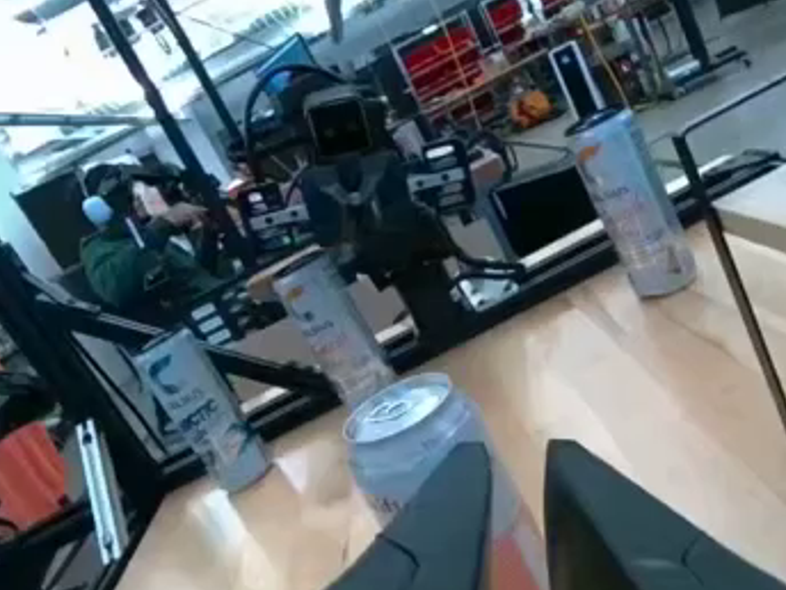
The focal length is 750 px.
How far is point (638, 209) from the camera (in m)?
0.599
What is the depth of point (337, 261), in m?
0.674
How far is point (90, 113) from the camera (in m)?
3.946
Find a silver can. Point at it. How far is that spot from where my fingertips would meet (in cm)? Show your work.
Where the fingertips would meet: at (525, 485), depth ≈ 10.9 cm
Silver can: at (339, 335), depth ≈ 66.3 cm
Ahead = object depth - fingertip depth = 66.3 - 10.9 = 55.4 cm
Right of the fingertips ≈ -11.2 cm
Down from the fingertips ≈ -3.9 cm
Distance = sqrt(ahead^2 + right^2 + down^2) = sqrt(55.4^2 + (-11.2)^2 + (-3.9)^2) = 56.7 cm
